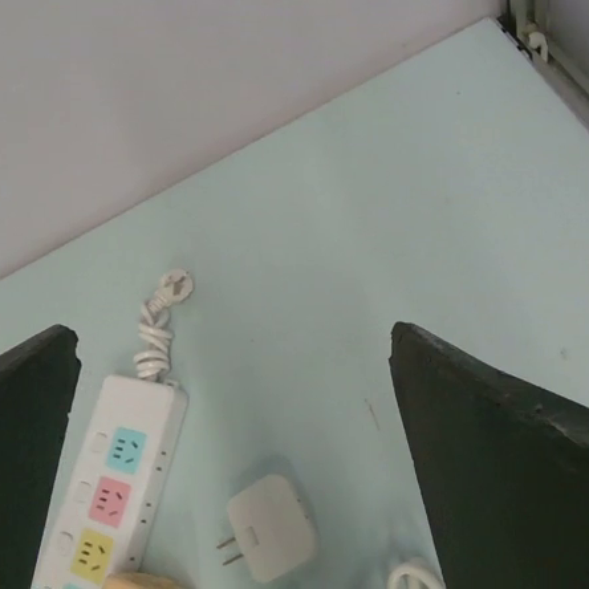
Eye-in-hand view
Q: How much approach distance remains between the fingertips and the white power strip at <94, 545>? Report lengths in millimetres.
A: About 37 millimetres.
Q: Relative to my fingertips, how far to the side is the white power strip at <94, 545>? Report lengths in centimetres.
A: 11.1 centimetres to the left.
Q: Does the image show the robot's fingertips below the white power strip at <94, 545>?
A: No.
